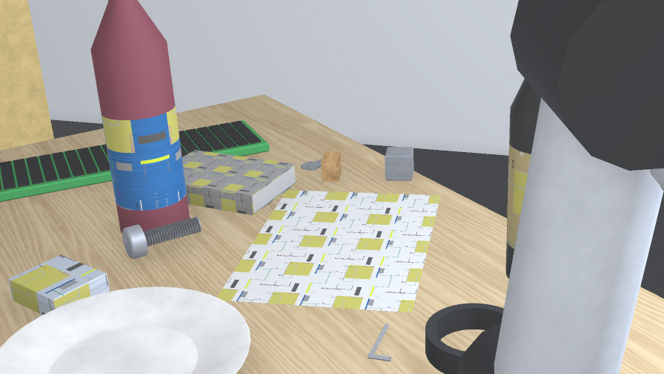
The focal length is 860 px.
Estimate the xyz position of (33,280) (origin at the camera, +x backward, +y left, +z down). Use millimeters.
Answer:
(-923, 319, 99)

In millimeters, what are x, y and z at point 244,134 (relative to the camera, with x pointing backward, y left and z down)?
(-1357, 138, -82)

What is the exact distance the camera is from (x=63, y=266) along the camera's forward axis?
0.948m

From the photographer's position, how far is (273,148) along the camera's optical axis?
52.75 inches

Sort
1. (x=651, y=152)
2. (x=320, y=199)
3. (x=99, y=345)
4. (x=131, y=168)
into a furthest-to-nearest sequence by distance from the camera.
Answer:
1. (x=320, y=199)
2. (x=131, y=168)
3. (x=99, y=345)
4. (x=651, y=152)

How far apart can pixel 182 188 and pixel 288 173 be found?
0.171m

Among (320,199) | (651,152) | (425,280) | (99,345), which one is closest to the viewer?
(651,152)

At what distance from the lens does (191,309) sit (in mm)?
877

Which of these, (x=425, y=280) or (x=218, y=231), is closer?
(x=425, y=280)

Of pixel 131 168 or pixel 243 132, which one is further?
pixel 243 132

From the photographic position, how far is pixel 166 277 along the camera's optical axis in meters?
0.970

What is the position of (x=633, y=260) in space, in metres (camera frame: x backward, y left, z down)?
(-0.481, -0.168, 0.041)

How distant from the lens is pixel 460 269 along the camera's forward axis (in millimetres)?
950

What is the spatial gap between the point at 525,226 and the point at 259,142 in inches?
33.93

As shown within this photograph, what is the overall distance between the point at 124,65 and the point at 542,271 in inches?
24.81

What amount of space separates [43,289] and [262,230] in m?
0.279

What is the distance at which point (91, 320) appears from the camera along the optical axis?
2.864ft

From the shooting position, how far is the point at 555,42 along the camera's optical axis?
0.430m

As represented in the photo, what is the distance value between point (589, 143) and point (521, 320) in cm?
12.9

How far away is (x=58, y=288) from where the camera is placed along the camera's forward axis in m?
0.903

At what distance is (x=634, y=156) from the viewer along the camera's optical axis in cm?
43.3

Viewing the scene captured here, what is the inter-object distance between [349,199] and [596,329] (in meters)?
0.666
